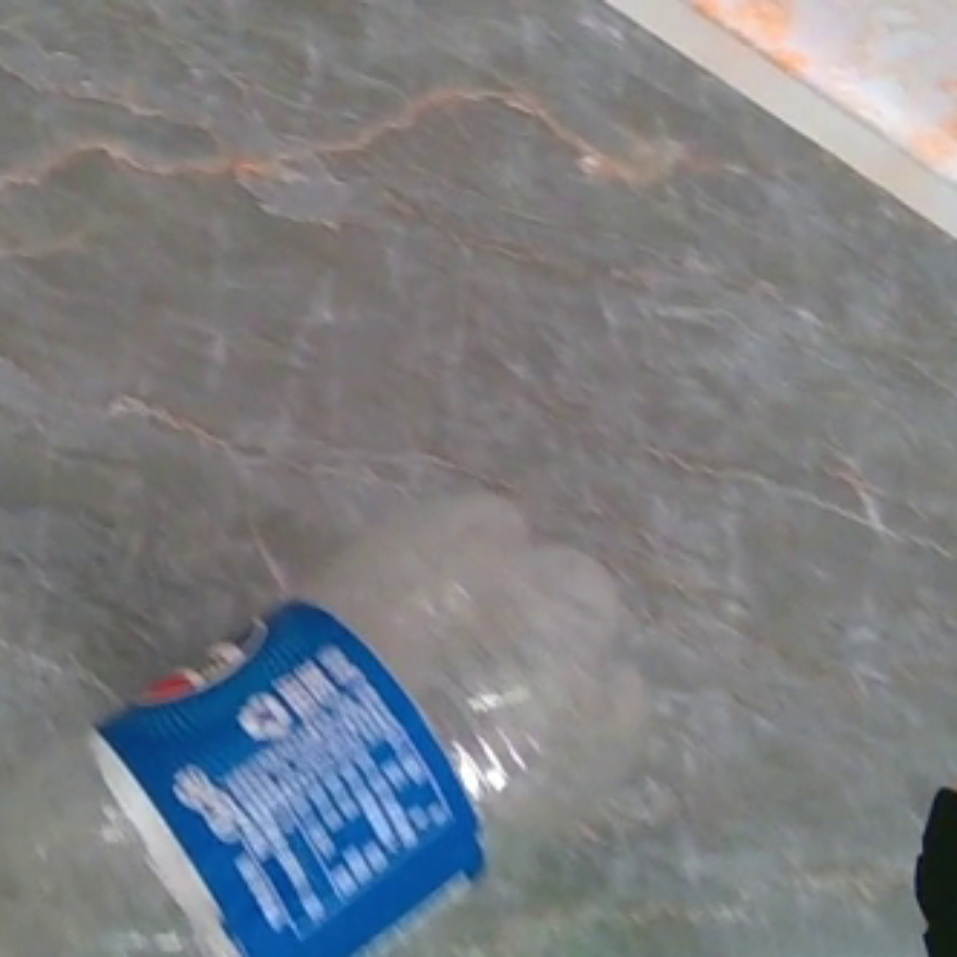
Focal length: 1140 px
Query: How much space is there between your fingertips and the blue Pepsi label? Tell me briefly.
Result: Looks like 3.0 inches.
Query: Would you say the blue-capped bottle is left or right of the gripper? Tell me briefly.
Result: I'd say left.
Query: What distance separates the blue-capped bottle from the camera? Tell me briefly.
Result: I'd estimate 6.4 inches.
